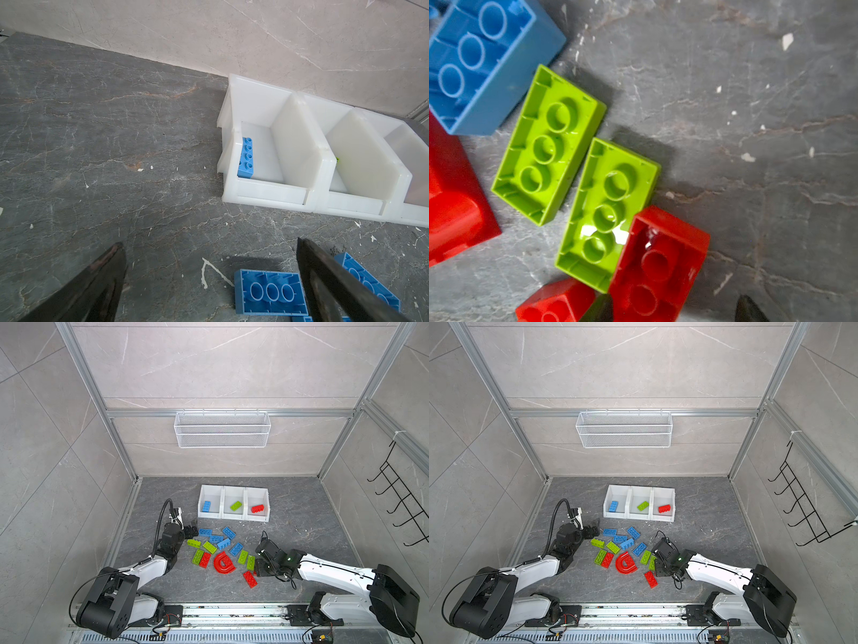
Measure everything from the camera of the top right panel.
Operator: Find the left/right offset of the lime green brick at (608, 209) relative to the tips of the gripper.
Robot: 31mm to the left
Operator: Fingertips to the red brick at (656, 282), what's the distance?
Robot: approx. 13mm
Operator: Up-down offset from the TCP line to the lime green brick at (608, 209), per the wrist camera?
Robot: 27mm up
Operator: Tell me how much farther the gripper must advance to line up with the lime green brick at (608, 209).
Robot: approx. 27mm
